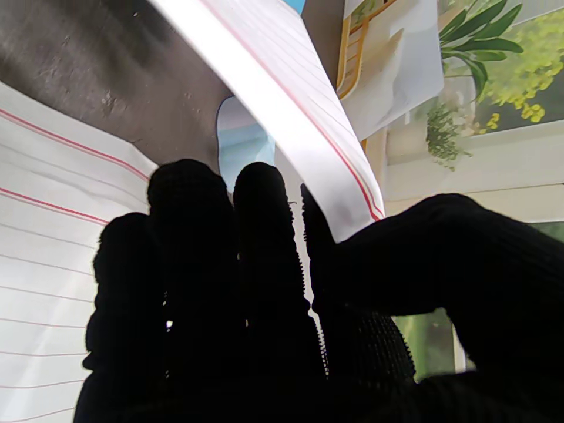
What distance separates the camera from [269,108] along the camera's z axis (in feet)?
0.32

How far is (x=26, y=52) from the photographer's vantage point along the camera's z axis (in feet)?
0.62

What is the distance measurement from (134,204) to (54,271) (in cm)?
7.2

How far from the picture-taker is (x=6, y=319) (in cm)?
17.4

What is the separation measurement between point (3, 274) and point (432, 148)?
1.729 feet

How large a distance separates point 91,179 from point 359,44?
627 mm

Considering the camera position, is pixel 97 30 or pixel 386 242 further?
pixel 97 30

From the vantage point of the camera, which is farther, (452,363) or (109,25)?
(452,363)

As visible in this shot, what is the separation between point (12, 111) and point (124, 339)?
0.18 meters

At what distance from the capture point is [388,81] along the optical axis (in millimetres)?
584

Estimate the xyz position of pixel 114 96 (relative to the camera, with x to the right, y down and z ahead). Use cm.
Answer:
(-13.1, -9.0, 24.2)

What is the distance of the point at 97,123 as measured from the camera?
22.9 cm

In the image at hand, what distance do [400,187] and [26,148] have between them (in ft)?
1.56

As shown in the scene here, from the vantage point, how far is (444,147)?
49.4 cm

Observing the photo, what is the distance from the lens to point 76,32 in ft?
0.71

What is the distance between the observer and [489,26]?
514 millimetres

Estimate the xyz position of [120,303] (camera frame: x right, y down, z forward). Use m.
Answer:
(-0.043, 0.024, 0.083)

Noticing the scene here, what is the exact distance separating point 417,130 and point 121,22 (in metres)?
0.44

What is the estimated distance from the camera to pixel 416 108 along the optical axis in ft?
1.76

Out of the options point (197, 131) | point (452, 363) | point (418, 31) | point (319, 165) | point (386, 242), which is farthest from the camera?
point (418, 31)

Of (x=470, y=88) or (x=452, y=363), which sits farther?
(x=470, y=88)

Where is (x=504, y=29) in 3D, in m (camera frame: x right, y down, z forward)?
(0.340, -0.280, 0.501)

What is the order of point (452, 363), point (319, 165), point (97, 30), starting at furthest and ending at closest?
point (452, 363), point (97, 30), point (319, 165)
